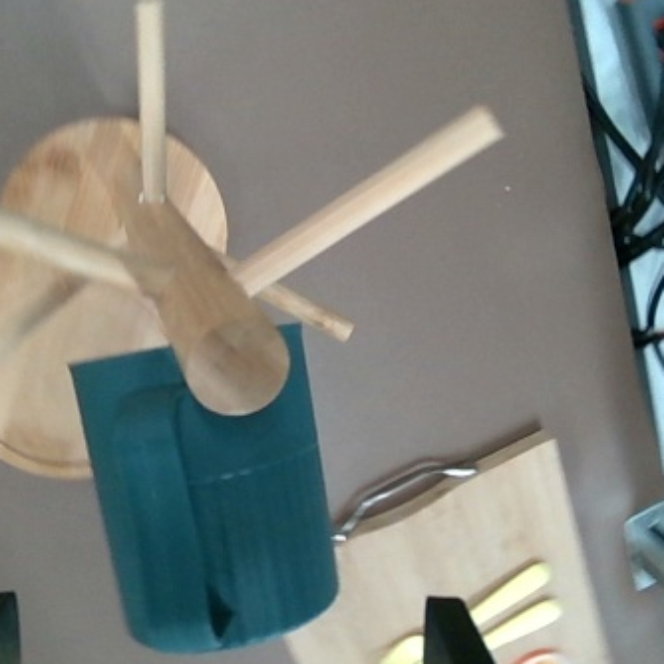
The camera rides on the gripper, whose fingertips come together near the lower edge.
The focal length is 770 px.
If I'm the end effector, what's the offset to the cup from my fingertips?
6 millimeters to the left, 18 millimeters up and 53 millimeters forward
How far does the wooden cutting board near 472,531 sit from the gripper fingertips?
1) 926 millimeters 2) 444 millimeters
2
